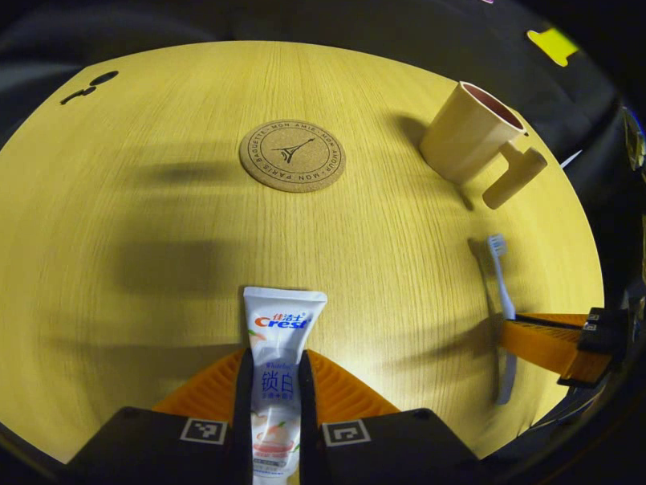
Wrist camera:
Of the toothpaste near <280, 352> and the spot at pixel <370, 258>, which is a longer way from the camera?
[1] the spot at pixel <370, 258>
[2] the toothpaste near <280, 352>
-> 1
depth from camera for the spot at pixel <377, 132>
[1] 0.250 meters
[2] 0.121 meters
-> 1
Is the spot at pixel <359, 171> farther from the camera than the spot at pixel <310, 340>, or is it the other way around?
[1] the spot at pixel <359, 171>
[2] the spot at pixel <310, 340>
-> 1
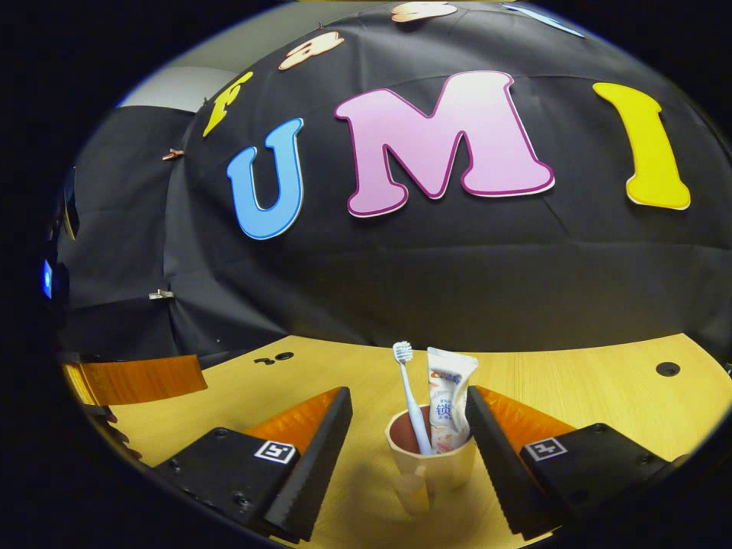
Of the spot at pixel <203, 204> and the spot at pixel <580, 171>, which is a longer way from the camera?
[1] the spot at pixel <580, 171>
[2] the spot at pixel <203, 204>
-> 2
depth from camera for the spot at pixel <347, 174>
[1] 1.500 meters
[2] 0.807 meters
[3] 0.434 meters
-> 3
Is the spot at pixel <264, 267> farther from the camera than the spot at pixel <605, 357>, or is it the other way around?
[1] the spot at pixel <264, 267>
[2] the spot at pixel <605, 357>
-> 1
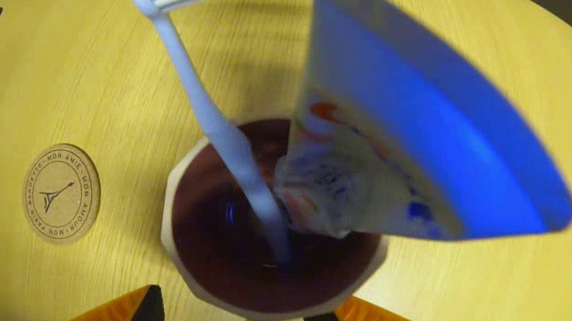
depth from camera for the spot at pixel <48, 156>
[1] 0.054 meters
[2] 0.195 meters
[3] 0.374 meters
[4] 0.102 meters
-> 2
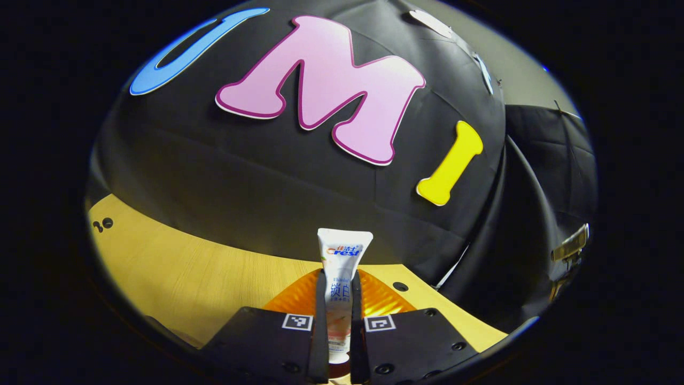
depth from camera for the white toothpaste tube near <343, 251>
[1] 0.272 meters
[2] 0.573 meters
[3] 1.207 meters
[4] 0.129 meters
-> 4
